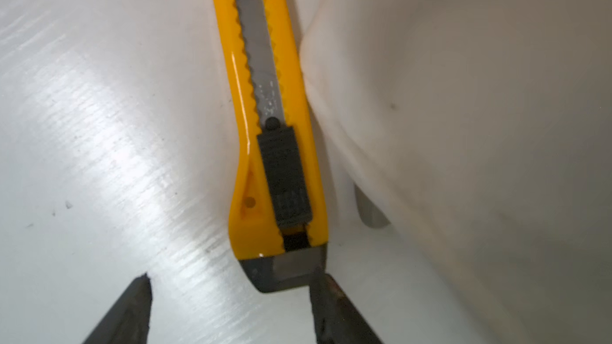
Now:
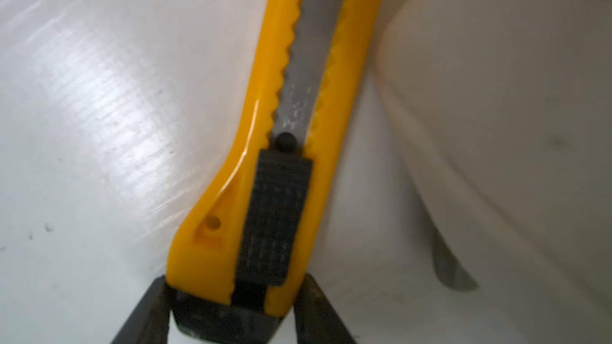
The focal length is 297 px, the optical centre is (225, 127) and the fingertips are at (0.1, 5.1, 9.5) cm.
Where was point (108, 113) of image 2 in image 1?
[115, 112]
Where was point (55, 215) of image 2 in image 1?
[74, 194]
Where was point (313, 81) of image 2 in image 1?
[271, 77]
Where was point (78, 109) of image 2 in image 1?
[93, 110]
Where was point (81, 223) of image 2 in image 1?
[95, 199]
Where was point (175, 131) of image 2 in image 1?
[165, 123]
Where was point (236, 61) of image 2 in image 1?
[206, 71]
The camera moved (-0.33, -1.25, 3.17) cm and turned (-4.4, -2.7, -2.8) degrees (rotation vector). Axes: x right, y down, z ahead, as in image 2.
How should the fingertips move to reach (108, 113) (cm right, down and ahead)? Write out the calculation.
Same point in image 1: (115, 112)
Lens distortion: small
With the camera's turn undone = (115, 112) rotated by (4.4, 2.7, 2.8) degrees = (131, 84)
Parallax in y = 84 - 113 = -29 px
Pixels from centre = 84 - 127 = -43 px
Depth = (focal length * move down - pixels from centre * move ahead) / parallax = (297 * (-1.25) - (-43) * 3.17) / (-29) = (-371.25 - (-136.31)) / (-29) = -234.94 / (-29) = 8.1 cm
Right of the camera = (x - centre x) * depth / focal length = (108 - 225) * 8.1 / 297 = -3.2 cm
Down from the camera = (y - centre y) * depth / focal length = (113 - 127) * 8.1 / 297 = -0.4 cm
Offset = (right, down, depth) - fingertips = (-3.2, -0.4, 8.1) - (0.1, 5.1, 9.5) = (-3.3, -5.5, -1.4) cm
Between the fingers? no
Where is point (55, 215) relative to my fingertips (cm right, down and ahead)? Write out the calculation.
Same point in image 1: (74, 194)
Lens distortion: small
With the camera's turn undone = (74, 194) rotated by (4.4, 2.7, 2.8) degrees = (91, 162)
Parallax in y = 162 - 215 = -53 px
Pixels from centre = 162 - 127 = 35 px
Depth = (focal length * move down - pixels from centre * move ahead) / parallax = (297 * (-1.25) - 35 * 3.17) / (-53) = (-371.25 - 110.95) / (-53) = -482.2 / (-53) = 9.1 cm
Right of the camera ~ -5.2 cm
Down from the camera ~ 2.5 cm
Offset = (right, down, depth) - fingertips = (-5.2, 2.5, 9.1) - (0.1, 5.1, 9.5) = (-5.3, -2.6, -0.4) cm
Between the fingers? no
